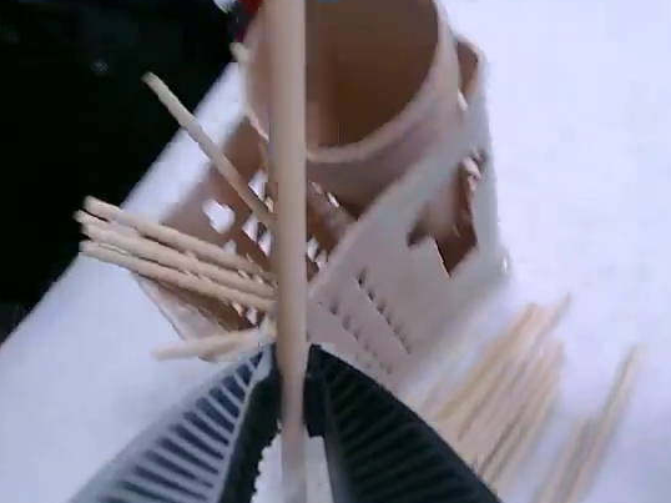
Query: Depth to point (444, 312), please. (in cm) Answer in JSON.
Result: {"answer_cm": 31.1}
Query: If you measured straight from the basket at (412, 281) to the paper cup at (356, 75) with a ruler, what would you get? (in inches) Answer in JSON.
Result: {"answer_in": 3.7}
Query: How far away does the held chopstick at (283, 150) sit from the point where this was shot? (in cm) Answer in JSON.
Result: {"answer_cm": 11.0}
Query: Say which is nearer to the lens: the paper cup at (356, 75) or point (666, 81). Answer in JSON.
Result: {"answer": "paper cup at (356, 75)"}
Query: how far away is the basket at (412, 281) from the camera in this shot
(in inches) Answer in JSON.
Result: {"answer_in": 10.1}
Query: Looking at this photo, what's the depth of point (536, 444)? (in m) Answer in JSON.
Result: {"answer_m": 0.289}
